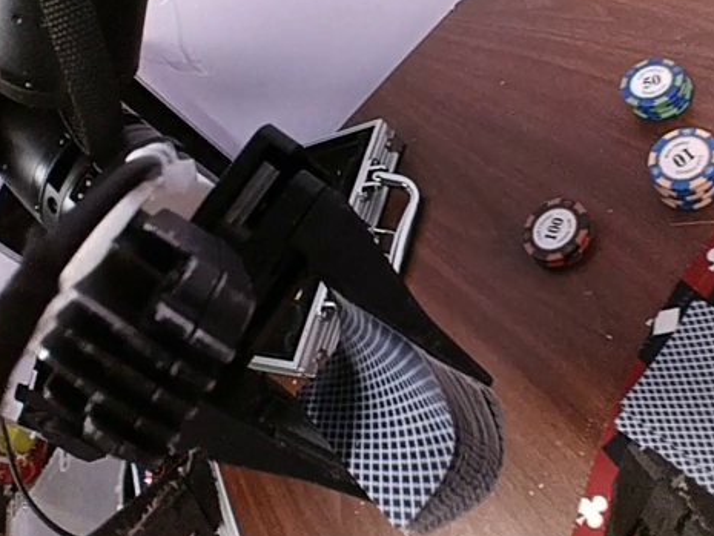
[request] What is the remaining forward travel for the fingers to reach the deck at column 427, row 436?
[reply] Approximately 28 millimeters.
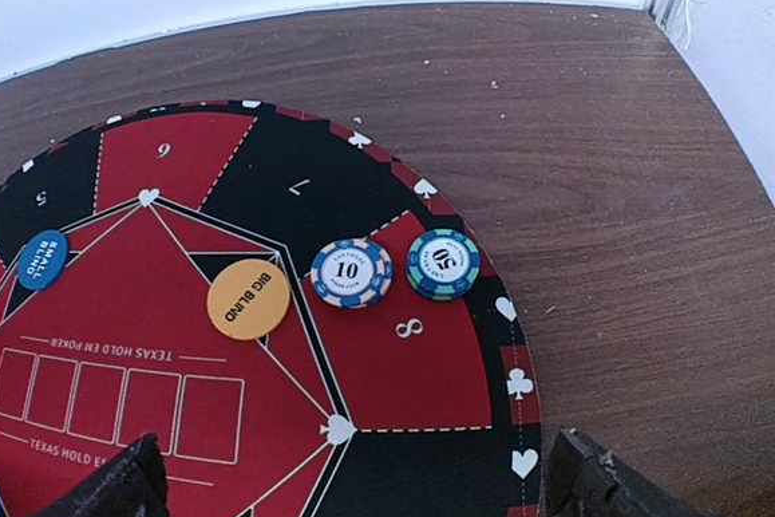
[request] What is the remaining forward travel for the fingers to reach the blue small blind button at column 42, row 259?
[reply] Approximately 178 millimeters.
